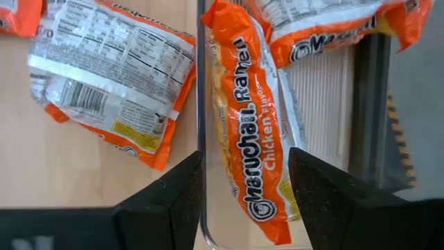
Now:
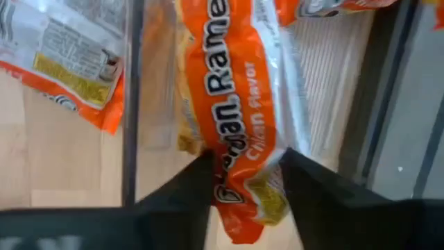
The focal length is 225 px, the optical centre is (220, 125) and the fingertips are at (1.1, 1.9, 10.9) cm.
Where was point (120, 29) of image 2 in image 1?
[166, 98]
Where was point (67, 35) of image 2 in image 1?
[135, 107]
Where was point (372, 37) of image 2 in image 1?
[360, 62]
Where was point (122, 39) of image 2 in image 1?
[167, 104]
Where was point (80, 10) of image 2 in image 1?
[143, 91]
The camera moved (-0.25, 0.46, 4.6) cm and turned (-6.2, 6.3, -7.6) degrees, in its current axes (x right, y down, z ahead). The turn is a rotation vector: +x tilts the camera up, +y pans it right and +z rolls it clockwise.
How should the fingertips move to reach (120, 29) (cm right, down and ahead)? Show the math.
In image 1: (166, 98)
Lens distortion: small
Without the rotation = (166, 98) rotated by (6.2, -6.3, 7.6) degrees = (144, 63)
Disparity in y = 63 - 29 = 34 px
Pixels from centre = 63 - 125 = -62 px
Depth = (focal length * move down - pixels from centre * move ahead) / disparity = (225 * 0.46 - (-62) * 4.6) / 34 = (103.5 - (-285.2)) / 34 = 388.7 / 34 = 11.4 cm
Right of the camera = (x - centre x) * depth / focal length = (120 - 220) * 11.4 / 225 = -5.1 cm
Down from the camera = (y - centre y) * depth / focal length = (29 - 125) * 11.4 / 225 = -4.9 cm
From the fingertips = (right, down, depth) - fingertips = (-5.1, -4.9, 11.4) - (1.1, 1.9, 10.9) = (-6.2, -6.8, 0.5) cm
Between the fingers? no
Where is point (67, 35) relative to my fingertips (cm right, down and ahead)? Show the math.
In image 1: (135, 107)
Lens distortion: small
Without the rotation = (135, 107) rotated by (6.2, -6.3, 7.6) degrees = (109, 67)
Disparity in x = 109 - 67 = 42 px
Pixels from centre = 109 - 220 = -111 px
Depth = (focal length * move right - pixels from centre * move ahead) / disparity = (225 * (-0.25) - (-111) * 4.6) / 42 = (-56.25 - (-510.6)) / 42 = 454.35 / 42 = 10.8 cm
Right of the camera: about -7.5 cm
Down from the camera: about -4.4 cm
From the fingertips = (right, down, depth) - fingertips = (-7.5, -4.4, 10.8) - (1.1, 1.9, 10.9) = (-8.6, -6.3, -0.1) cm
Between the fingers? no
